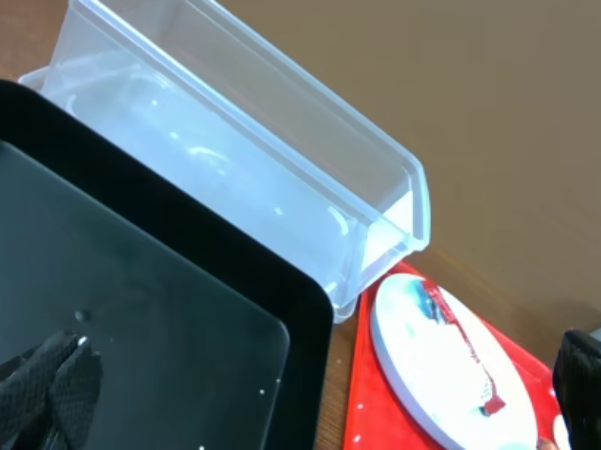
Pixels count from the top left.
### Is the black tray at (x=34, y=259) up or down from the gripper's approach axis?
down

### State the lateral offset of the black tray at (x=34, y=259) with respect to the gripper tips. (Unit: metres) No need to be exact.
left by 0.16

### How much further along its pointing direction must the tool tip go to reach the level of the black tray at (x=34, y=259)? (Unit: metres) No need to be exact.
0.14

